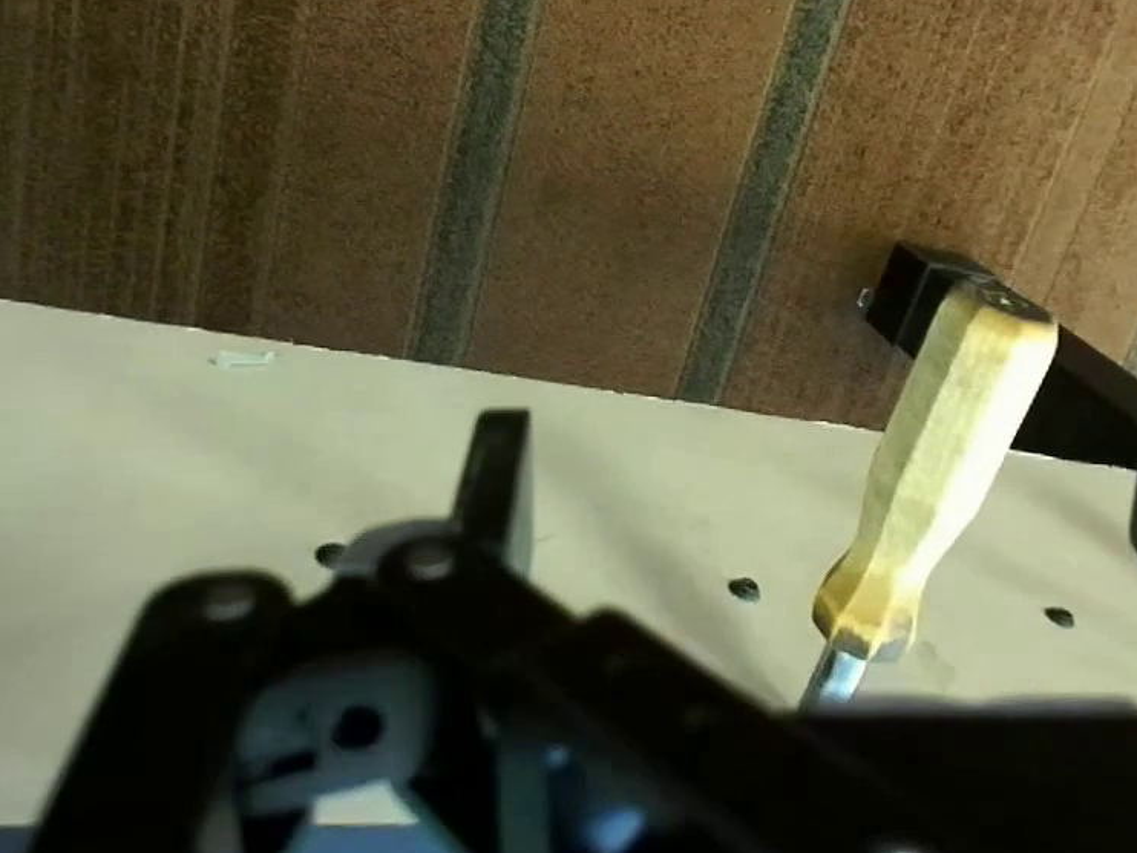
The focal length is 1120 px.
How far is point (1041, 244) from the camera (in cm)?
136.9
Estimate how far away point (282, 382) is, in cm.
51.6
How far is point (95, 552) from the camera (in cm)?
37.5
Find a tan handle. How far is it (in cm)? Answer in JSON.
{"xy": [982, 363], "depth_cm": 32.3}
